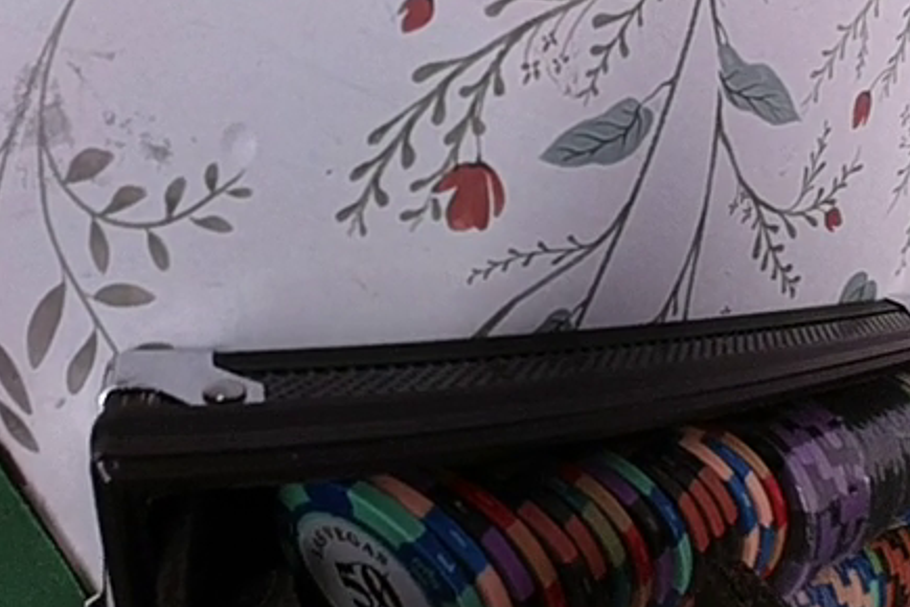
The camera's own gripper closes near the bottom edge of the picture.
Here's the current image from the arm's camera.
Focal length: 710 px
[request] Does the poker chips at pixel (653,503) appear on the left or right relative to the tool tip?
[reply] Right
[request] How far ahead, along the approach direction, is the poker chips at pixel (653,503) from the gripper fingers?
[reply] 12 mm
